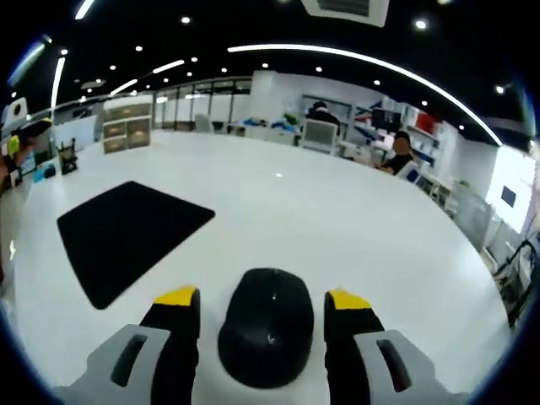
How distant is the glossy black computer mouse at (267,336) from the point at (337,228), in millimeters? Answer in a sentence. Between the point at (337,228) and the glossy black computer mouse at (267,336), the distance is 210 millimetres.
which is deeper the point at (337,228) or the spot at (296,121)
Answer in a sentence. Of the point at (337,228) and the spot at (296,121), the camera is farther from the spot at (296,121).
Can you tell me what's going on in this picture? A gripper with yellow-tipped fingers is positioned around a black computer mouse on a white table, with a black mat to the left and people sitting in an office behind.
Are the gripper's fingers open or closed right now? Open
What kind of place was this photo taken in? An office
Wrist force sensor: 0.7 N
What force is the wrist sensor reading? The wrist force sensor reads 0.7 N.
Depth to the glossy black computer mouse at (267,336), please. (Unit: millimeters) Answer in a sentence. In this image, the depth of the glossy black computer mouse at (267,336) is roughly 83 millimetres.
I want to know how far the spot at (214,263) is from the camera. (Unit: millimeters) Answer in a sentence. Judging by eye, the spot at (214,263) is 168 millimetres from the camera.
